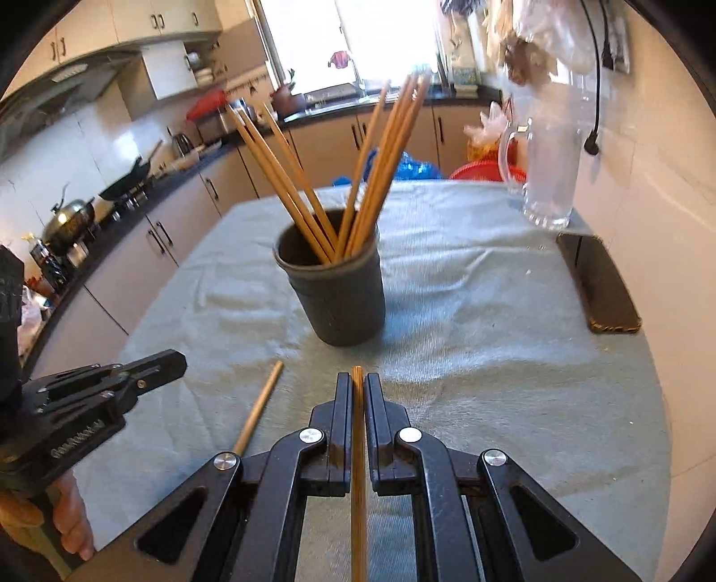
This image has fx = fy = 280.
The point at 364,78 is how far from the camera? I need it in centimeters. about 133.1cm
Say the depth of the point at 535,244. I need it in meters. about 0.293m
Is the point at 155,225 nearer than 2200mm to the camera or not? yes
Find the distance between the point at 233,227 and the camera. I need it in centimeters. about 49.5cm
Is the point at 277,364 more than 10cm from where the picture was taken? yes
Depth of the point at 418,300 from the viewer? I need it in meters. about 0.274m
